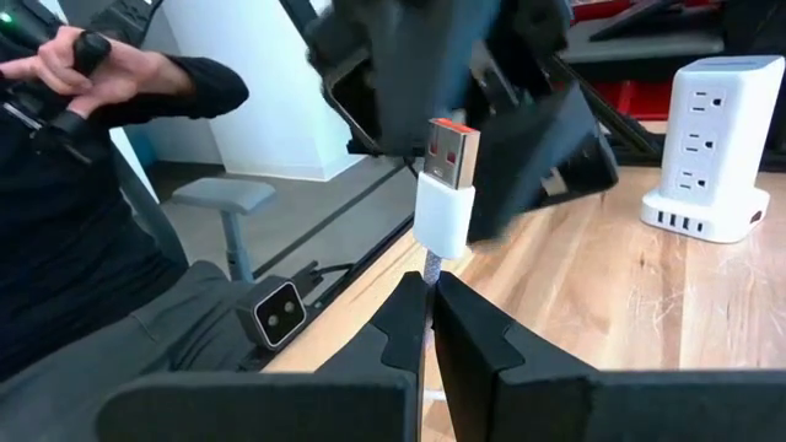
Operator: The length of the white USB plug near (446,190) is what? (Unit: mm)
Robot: 29 mm
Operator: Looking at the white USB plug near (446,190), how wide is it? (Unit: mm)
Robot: 13 mm
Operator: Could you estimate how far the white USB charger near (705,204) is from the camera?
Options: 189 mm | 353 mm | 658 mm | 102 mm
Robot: 353 mm
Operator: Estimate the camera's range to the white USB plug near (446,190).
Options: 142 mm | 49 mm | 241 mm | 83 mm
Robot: 83 mm
